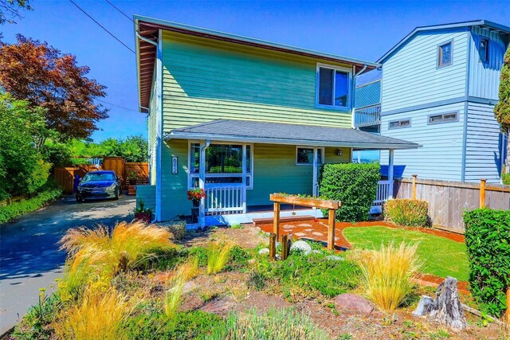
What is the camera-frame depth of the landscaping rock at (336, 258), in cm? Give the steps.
Edges: (326, 256), (344, 259)
Real size across the line of sight ≈ 34.0 cm
Size in the image = √((344 − 326)² + (259 − 256)²) = 18 px
Focal length ≈ 260 px
Distance = focal length × real size ÷ size in the image = 260 × 34.0 ÷ 18 = 491.1 cm
